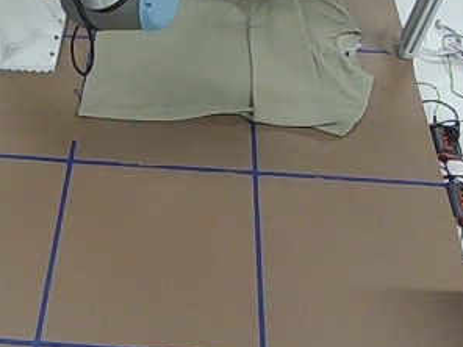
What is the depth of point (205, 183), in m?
1.219
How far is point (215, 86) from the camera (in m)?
1.378
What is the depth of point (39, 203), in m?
1.187
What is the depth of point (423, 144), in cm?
127.8
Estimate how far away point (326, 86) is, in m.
1.376
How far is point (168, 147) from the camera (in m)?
1.272
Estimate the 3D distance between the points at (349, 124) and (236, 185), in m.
0.313
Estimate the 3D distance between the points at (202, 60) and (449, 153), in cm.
62.6
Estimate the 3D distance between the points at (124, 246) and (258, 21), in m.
0.732
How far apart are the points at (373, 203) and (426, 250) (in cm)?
13.5
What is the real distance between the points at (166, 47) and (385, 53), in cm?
54.8
